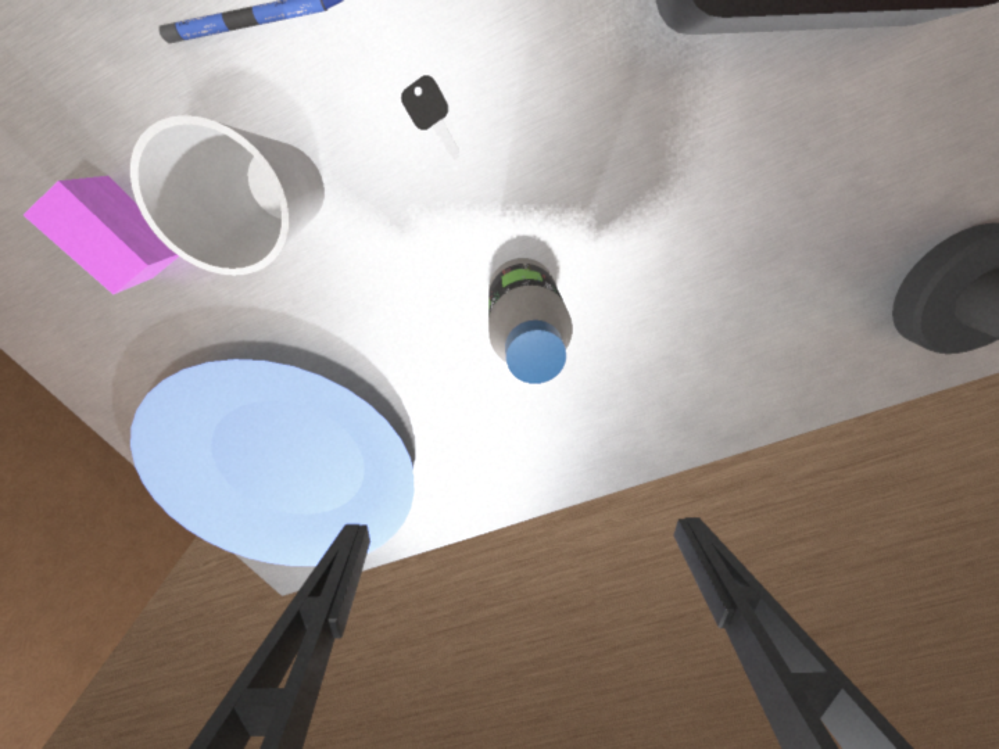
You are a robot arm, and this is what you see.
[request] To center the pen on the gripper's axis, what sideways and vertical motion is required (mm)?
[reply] 133 millimetres to the left, then 157 millimetres up
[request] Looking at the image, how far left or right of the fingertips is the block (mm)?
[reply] 227 millimetres to the left
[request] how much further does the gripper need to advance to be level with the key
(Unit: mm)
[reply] 195 millimetres
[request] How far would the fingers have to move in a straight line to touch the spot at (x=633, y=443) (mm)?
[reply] 268 millimetres
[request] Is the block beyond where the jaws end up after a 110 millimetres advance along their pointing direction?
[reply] yep
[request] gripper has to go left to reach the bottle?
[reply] nope
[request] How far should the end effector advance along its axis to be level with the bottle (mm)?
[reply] 112 millimetres
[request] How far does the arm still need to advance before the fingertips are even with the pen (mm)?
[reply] 191 millimetres
